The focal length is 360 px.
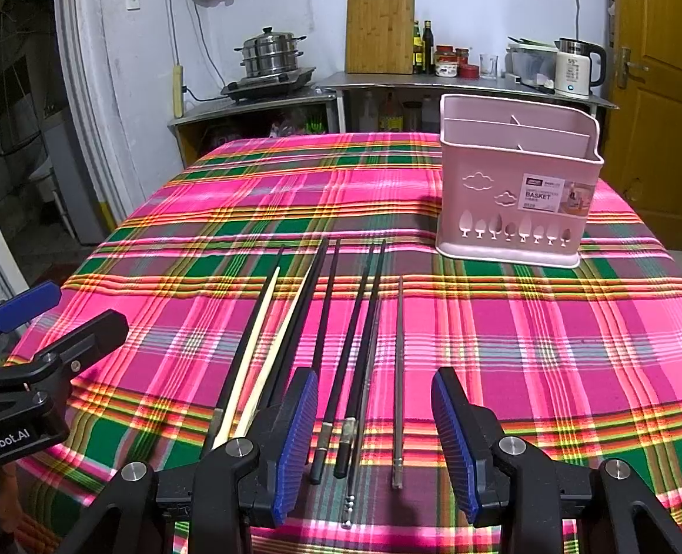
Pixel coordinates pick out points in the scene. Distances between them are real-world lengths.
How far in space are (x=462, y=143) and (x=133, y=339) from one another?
1.171ft

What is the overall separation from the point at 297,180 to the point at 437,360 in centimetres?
37.1

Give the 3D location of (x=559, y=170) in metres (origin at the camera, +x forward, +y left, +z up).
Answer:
(0.255, -0.181, 0.092)

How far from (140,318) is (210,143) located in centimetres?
146.2

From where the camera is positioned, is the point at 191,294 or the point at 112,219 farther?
the point at 112,219

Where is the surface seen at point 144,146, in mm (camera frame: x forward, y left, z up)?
(1261, 817, 537)

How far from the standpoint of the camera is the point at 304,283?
32.1cm

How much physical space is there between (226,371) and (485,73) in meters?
1.705

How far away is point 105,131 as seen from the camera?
1.086 m

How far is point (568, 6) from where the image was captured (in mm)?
1115

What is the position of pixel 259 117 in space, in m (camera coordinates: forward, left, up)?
(1.479, 0.373, 0.710)

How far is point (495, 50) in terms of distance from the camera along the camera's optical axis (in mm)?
1365

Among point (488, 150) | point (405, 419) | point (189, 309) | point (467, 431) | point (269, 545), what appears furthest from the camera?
point (189, 309)

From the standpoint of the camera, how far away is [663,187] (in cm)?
120.9

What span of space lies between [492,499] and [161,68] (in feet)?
5.524

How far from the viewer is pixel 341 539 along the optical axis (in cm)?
15.3

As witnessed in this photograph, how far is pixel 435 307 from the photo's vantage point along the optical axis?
0.927 feet

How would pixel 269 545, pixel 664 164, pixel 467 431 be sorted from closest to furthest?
1. pixel 467 431
2. pixel 269 545
3. pixel 664 164

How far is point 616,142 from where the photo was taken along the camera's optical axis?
1.157m

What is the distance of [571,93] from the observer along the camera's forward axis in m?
1.041

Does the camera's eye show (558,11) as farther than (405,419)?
Yes

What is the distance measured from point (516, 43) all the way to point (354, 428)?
5.343 ft

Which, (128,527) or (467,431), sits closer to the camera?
(128,527)
